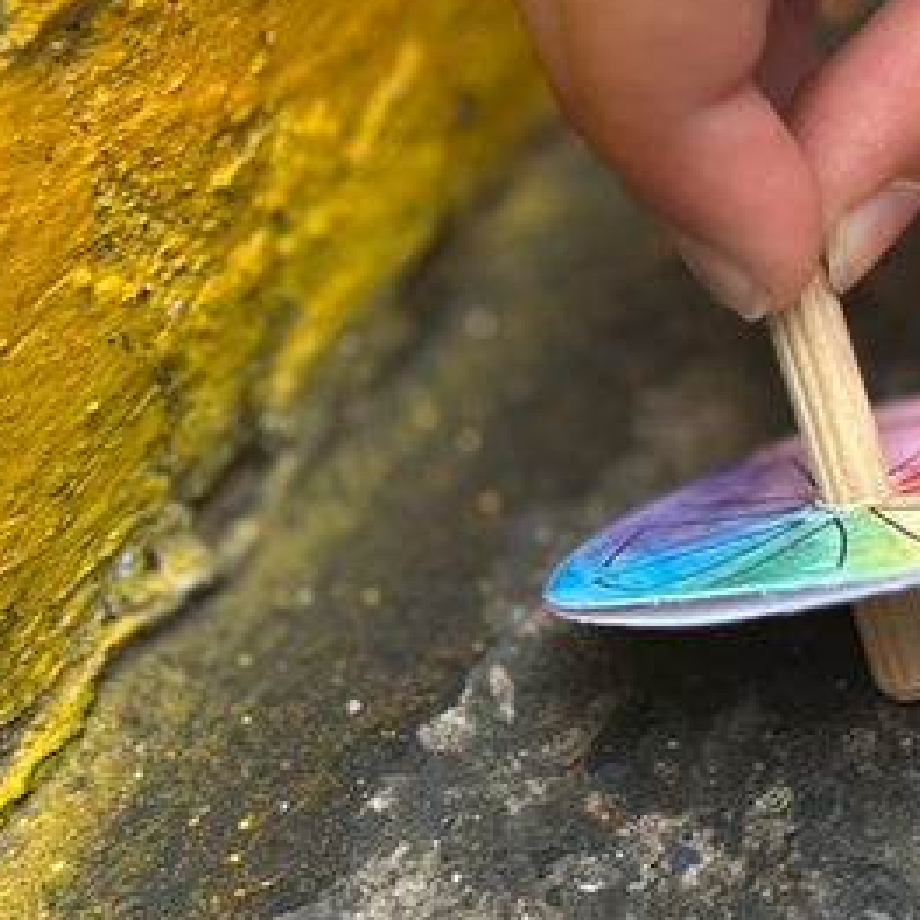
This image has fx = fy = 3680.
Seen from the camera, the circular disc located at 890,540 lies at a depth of 30 cm.
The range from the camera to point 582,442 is 36 cm.
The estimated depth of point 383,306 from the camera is 37 cm.
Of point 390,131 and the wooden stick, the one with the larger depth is point 390,131.
